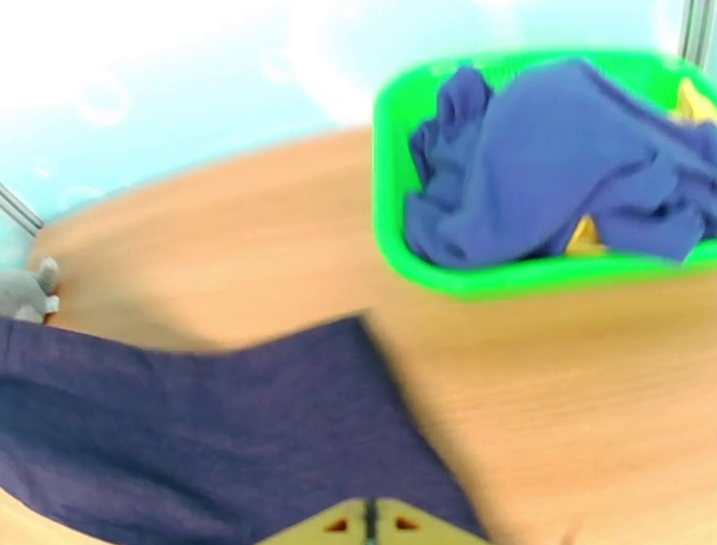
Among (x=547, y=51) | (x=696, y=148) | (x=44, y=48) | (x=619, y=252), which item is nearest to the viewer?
(x=619, y=252)

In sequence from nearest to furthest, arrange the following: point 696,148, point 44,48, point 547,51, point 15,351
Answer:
point 696,148
point 15,351
point 547,51
point 44,48

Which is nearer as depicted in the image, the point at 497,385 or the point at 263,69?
the point at 497,385

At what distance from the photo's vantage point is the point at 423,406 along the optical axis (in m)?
0.342

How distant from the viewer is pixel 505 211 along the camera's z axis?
0.909 feet

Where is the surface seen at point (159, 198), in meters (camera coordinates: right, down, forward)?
(-0.296, -0.112, 0.598)

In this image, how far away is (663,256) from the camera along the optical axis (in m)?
0.232

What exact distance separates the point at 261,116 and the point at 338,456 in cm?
45.5

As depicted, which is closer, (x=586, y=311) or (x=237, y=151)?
(x=586, y=311)

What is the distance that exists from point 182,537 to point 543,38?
2.127ft

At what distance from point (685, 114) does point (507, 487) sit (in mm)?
397

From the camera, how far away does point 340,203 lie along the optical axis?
0.481m

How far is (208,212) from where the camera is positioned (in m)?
0.542

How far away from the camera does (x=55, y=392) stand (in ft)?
1.081

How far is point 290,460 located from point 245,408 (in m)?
0.068

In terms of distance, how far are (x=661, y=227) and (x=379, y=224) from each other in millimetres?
201

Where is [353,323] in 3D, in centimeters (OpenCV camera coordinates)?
(-0.5, 4.5, 39.7)

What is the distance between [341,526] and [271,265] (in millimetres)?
402

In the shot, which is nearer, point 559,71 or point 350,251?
point 559,71

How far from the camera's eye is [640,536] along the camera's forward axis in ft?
0.759

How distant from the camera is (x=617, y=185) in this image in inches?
9.64

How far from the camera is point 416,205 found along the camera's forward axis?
13.48 inches

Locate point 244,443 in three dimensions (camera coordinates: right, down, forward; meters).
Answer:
(-0.103, 0.150, 0.362)
